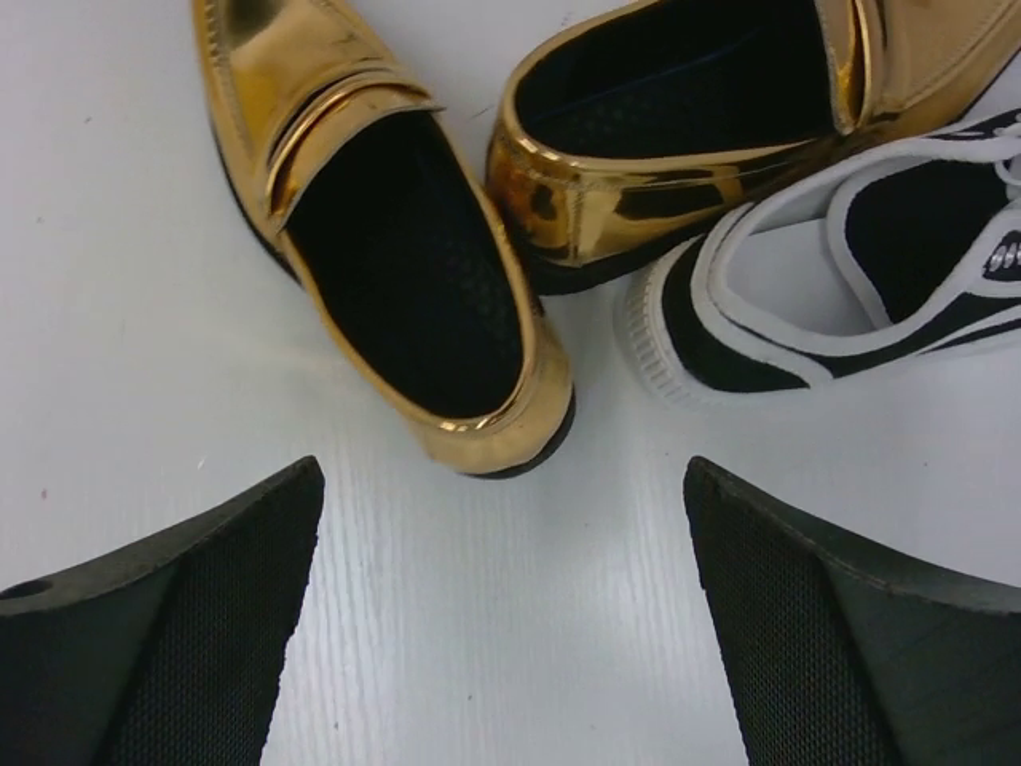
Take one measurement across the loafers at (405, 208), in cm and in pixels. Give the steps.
Actual span: about 7.5 cm
Opposite edges: (292, 272), (467, 174)
Span in pixels = sqrt((467 - 292)^2 + (272 - 174)^2) = 201 px
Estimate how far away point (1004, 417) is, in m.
0.277
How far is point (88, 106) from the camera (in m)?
0.315
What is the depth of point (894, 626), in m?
0.067
